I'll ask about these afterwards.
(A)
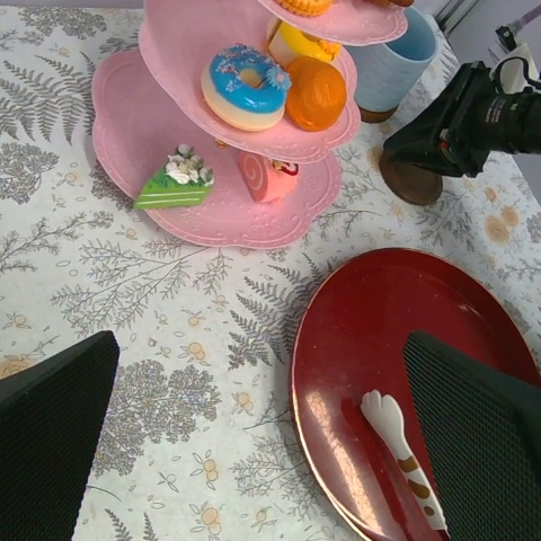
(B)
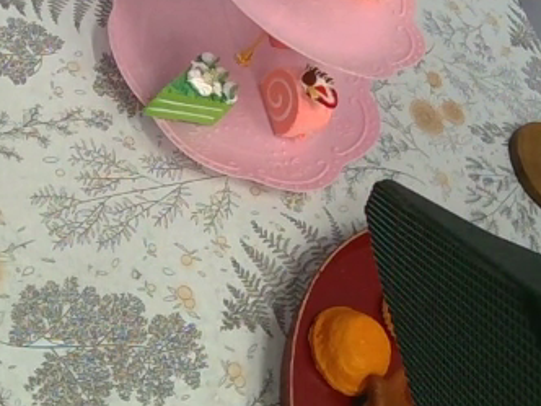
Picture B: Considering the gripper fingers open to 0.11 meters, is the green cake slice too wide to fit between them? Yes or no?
no
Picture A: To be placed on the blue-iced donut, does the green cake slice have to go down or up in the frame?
up
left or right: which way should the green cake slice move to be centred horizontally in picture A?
right
